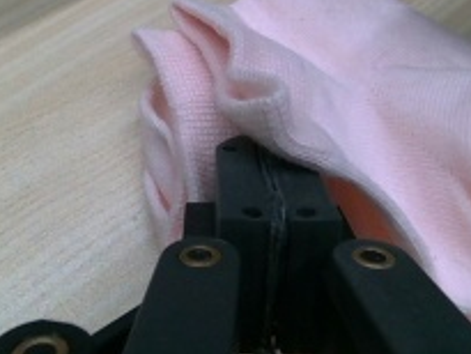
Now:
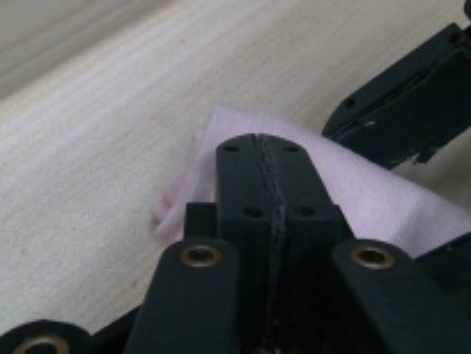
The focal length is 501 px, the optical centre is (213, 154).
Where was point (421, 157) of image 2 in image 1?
moved
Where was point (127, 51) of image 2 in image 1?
out of view
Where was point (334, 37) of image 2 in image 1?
out of view
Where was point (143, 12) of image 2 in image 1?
out of view
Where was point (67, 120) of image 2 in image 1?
out of view
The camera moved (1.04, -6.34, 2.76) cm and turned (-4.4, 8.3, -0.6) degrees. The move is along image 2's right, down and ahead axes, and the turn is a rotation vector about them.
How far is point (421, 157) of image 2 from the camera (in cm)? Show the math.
In image 1: it moved, so can't triangulate
Estimated depth ~ 12.6 cm
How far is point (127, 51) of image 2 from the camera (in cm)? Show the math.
In image 1: out of view, so can't triangulate
Estimated depth ~ 15.0 cm
